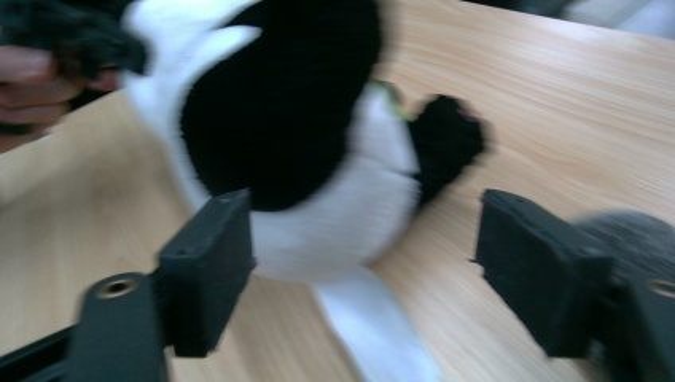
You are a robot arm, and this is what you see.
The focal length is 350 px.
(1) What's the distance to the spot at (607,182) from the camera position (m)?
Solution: The depth is 0.217 m.
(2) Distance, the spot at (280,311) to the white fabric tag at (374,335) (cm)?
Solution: ~5.8 cm
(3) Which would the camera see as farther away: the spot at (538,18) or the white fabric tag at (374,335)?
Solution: The spot at (538,18) is farther.
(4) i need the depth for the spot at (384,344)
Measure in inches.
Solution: About 7.1 in.
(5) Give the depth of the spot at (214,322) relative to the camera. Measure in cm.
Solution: 7.3 cm or so.
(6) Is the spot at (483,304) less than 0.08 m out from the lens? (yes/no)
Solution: no
